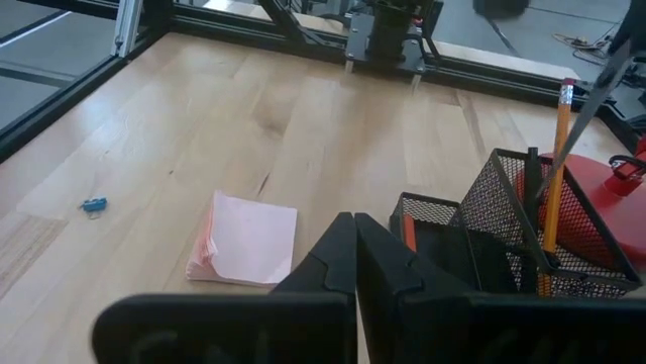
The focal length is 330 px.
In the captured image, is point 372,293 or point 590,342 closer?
point 590,342

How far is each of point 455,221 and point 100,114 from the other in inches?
15.06

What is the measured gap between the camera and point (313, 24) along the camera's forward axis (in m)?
0.60

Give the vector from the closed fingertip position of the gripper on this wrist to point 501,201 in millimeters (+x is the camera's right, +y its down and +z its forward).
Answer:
(118, -4, 125)

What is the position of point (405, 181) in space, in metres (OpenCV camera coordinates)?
(0.089, 0.000, 0.351)

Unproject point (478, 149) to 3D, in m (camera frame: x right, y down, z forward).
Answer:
(0.199, -0.041, 0.414)

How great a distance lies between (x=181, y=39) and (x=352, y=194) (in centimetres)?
38.5

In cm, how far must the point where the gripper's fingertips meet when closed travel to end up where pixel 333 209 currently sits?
20.0

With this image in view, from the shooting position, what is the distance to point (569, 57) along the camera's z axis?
2967 mm

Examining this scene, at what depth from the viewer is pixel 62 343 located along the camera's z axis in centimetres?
20.0

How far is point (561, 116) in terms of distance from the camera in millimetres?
224

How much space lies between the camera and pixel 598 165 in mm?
372

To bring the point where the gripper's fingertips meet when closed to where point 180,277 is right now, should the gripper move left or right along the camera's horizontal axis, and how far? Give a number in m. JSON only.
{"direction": "left", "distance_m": 0.115}

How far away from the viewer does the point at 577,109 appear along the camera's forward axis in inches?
20.54

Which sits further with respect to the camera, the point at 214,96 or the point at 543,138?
the point at 543,138

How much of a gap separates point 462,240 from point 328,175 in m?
0.14

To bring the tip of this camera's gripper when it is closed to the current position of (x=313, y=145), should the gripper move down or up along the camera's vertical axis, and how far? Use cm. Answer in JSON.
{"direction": "up", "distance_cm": 6.0}

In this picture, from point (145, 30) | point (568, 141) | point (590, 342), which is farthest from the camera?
point (145, 30)

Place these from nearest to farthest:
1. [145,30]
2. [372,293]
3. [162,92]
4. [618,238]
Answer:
[372,293] < [618,238] < [162,92] < [145,30]

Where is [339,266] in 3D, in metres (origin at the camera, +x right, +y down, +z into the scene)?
(0.004, 0.018, 0.071)

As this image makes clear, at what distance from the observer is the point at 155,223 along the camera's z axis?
26.9 cm

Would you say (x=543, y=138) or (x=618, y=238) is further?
(x=543, y=138)

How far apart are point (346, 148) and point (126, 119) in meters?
0.24

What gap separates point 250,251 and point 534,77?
0.56 metres

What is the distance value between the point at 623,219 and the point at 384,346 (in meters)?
0.37

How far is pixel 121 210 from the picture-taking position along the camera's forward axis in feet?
0.90

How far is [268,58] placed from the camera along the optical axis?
0.50 metres
